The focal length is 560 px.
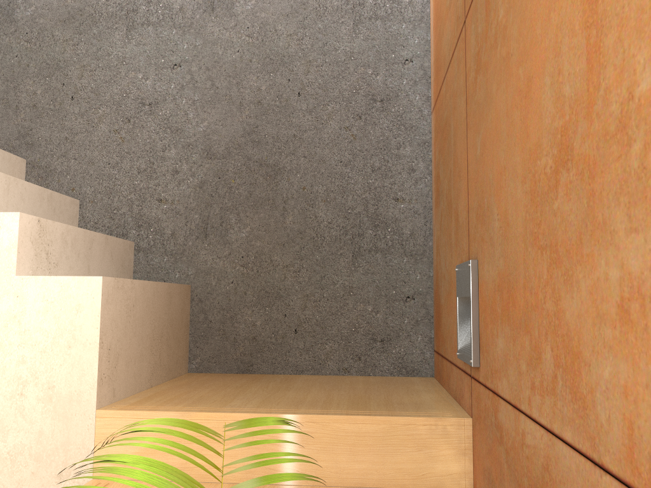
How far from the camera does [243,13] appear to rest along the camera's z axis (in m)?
2.46

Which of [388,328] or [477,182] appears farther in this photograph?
[388,328]

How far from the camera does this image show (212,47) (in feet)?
8.04

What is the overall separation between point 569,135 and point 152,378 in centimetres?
160

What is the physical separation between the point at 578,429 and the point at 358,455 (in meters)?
0.83

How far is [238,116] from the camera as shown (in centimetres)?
241

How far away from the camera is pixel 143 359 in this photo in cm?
185

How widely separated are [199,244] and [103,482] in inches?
42.8

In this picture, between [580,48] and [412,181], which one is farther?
[412,181]

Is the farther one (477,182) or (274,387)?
(274,387)

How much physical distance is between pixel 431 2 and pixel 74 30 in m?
1.57

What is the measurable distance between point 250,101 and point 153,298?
0.97 metres

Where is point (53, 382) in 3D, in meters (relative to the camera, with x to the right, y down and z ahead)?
(-0.74, 0.38, 1.54)

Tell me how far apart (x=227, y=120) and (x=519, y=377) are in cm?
177

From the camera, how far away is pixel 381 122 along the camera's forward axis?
7.76 ft

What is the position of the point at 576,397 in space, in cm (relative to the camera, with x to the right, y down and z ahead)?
(33, 20, 74)

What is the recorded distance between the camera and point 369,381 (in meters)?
2.11

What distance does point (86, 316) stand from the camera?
1548mm

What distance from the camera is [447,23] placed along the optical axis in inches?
75.1

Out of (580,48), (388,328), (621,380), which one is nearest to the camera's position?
(621,380)

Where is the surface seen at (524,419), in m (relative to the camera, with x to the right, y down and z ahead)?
(0.35, 0.31, 0.98)

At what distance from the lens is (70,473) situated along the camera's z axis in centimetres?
151

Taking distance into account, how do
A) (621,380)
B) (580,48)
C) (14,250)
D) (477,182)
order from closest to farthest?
(621,380) → (580,48) → (477,182) → (14,250)
